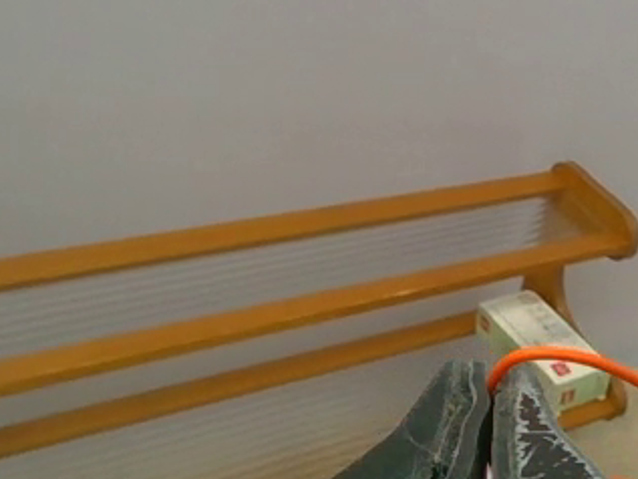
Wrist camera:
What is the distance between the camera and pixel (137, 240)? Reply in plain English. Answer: 58.5 cm from the camera.
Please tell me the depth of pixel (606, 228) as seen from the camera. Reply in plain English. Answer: Its depth is about 63.1 cm.
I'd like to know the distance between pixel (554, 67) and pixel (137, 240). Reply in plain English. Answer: That's roughly 34.0 cm.
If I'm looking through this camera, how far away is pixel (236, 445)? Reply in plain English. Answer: Looks like 71.2 cm.
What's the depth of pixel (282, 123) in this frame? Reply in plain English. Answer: About 65.0 cm from the camera.
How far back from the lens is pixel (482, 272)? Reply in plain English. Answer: Depth: 57.6 cm.
